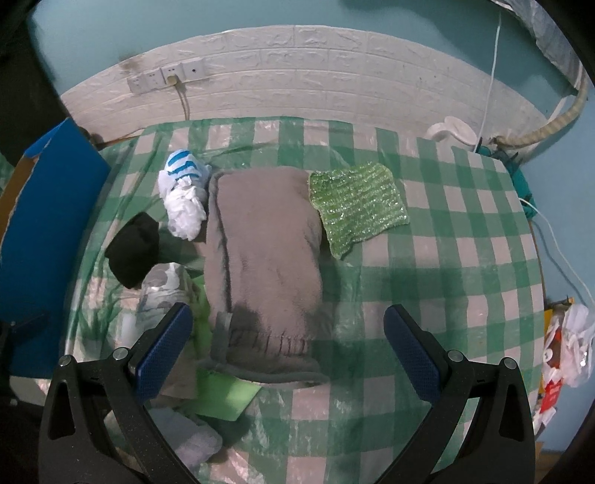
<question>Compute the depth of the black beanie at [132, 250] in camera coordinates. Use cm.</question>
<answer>About 15.3 cm from the camera.</answer>
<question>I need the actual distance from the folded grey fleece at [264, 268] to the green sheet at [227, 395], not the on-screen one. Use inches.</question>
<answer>I get 4.3 in.</answer>
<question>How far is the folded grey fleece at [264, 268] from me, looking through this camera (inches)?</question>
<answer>6.4 in from the camera.</answer>
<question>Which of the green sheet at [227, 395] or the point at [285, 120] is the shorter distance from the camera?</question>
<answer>The green sheet at [227, 395], by the look of it.</answer>
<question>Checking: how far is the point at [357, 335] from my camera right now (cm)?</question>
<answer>About 18.2 cm.</answer>
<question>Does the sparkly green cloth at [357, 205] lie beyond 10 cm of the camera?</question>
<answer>yep</answer>
